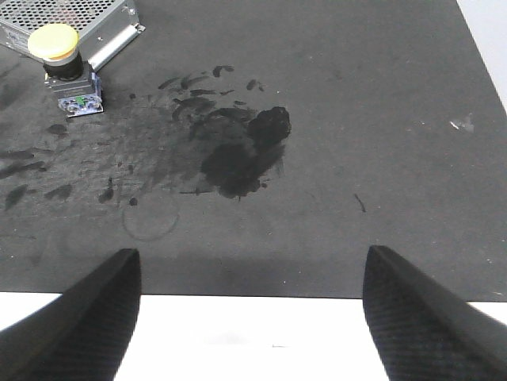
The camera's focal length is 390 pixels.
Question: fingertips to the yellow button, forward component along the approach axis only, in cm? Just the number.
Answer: 23.2

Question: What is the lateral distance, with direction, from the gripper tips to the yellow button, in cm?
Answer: left by 15.6

